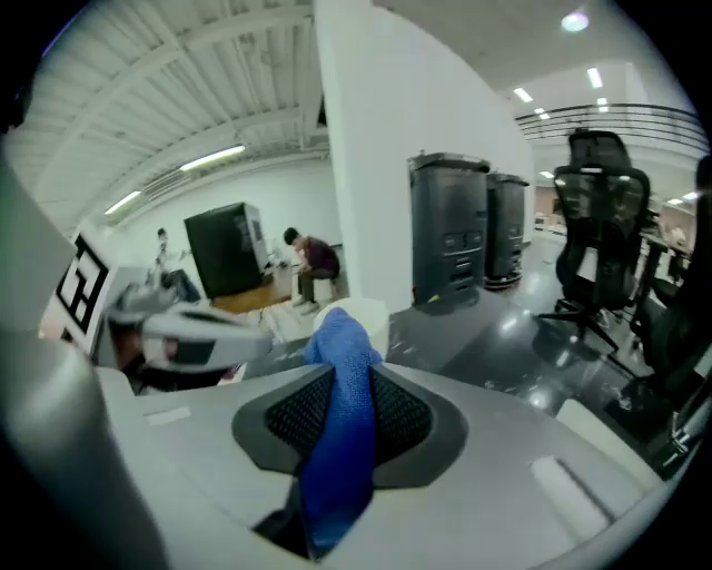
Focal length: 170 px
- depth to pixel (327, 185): 363.3 centimeters.
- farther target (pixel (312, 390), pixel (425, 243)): Pixel (425, 243).
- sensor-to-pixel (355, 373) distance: 9.7 centimeters.
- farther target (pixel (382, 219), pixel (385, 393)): Pixel (382, 219).
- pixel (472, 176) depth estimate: 75.7 centimeters.
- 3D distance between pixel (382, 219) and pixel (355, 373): 58.2 centimeters.
